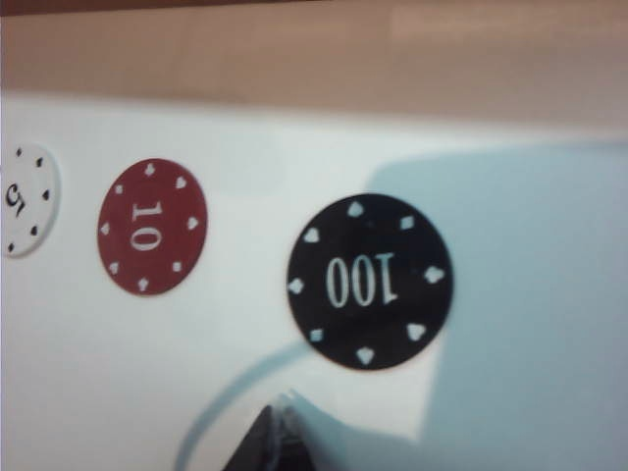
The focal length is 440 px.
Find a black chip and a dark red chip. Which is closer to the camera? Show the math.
Black chip: at (371, 275), depth ≈ 10.3 cm
Dark red chip: at (153, 211), depth ≈ 12.9 cm
Comparison: 10.3 < 12.9
Closer to the camera: black chip
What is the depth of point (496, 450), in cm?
8.9
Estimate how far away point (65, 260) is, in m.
0.14
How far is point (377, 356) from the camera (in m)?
0.10
